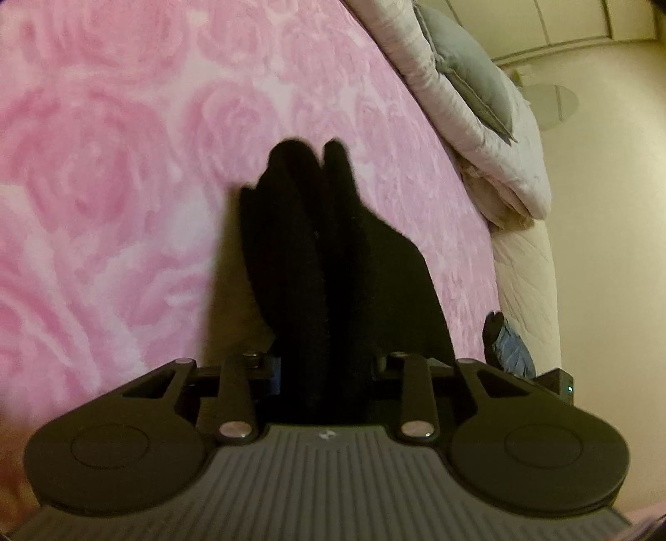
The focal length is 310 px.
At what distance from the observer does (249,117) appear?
0.218 m

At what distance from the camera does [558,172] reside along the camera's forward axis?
4.203 feet

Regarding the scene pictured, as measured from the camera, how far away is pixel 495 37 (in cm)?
140.1

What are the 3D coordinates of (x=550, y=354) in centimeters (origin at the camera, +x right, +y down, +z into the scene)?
(93.0, 36.1, 100.3)

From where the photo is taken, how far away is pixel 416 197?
20.44 inches

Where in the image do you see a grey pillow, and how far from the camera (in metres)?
(470,70), 0.630 metres

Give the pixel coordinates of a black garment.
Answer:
[324, 266]

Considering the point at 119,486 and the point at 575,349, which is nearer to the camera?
the point at 119,486

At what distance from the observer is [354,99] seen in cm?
38.9

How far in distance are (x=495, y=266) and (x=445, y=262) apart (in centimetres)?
72.5

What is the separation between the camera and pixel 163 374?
0.266 feet

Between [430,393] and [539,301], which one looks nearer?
[430,393]

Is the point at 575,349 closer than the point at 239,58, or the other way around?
the point at 239,58

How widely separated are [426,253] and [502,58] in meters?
2.081

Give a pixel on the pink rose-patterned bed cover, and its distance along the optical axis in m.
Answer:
[125, 187], 0.129 m

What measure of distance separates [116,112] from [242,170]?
9.7 centimetres

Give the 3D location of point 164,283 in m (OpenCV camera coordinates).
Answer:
(-0.082, 0.008, 0.141)

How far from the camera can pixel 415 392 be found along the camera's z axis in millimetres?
75

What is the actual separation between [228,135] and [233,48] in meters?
0.100

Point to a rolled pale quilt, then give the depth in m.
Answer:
(478, 125), 0.721 m

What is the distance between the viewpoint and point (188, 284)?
15.3cm
